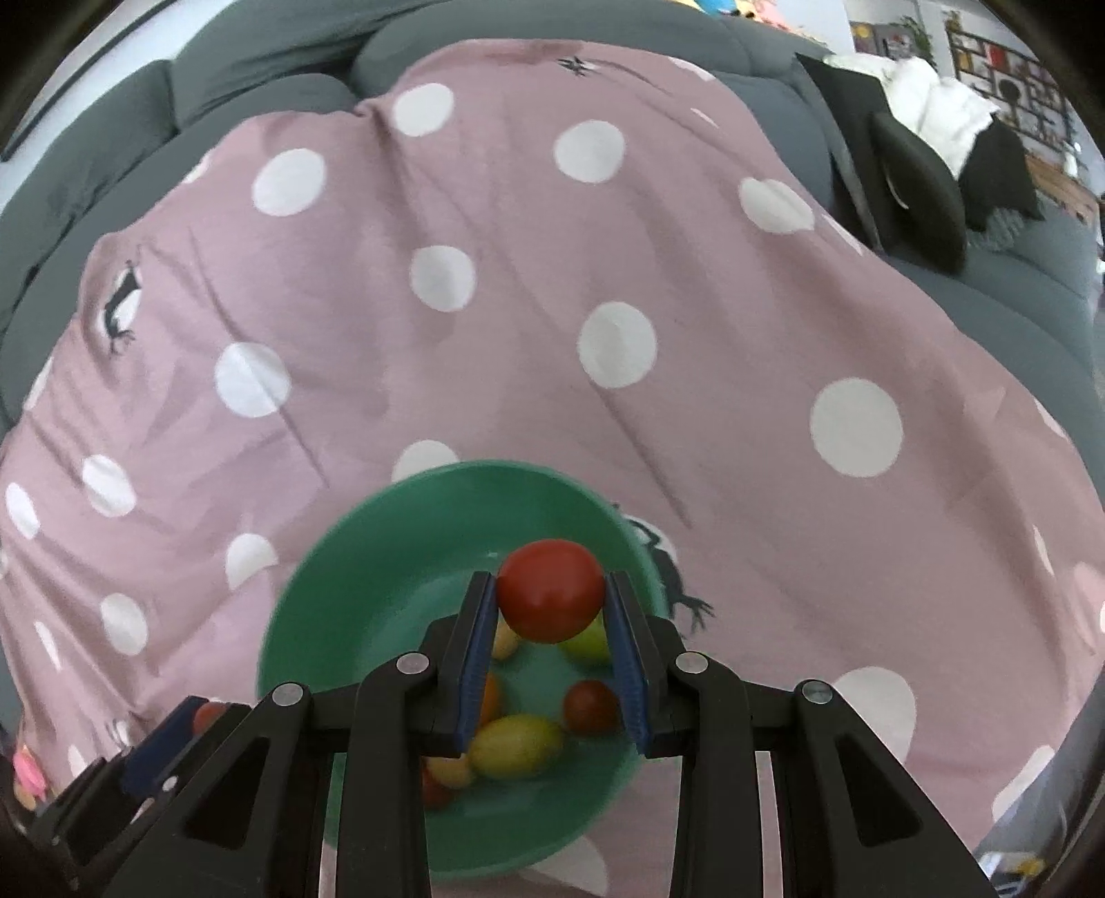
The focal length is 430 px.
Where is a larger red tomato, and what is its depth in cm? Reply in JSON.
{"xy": [550, 587], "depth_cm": 11.3}
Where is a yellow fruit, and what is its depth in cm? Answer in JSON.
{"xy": [450, 771], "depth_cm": 16.5}
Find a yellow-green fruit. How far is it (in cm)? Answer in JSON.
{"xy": [516, 747], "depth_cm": 16.1}
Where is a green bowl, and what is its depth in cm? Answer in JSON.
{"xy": [393, 568], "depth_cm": 25.2}
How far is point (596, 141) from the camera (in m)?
0.29
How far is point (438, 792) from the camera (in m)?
0.17
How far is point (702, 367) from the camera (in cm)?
29.3
